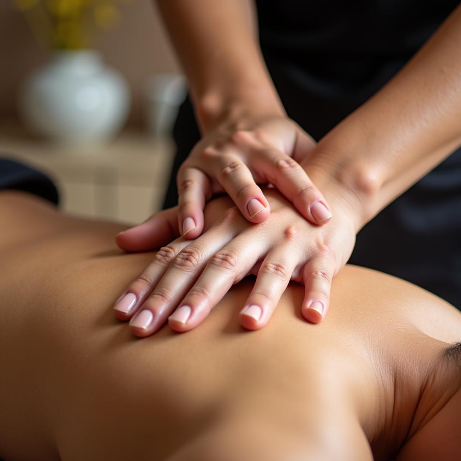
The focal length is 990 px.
Not the length, the width: how wide is the white ceramic vase at column 75, row 98?

0.20 metres

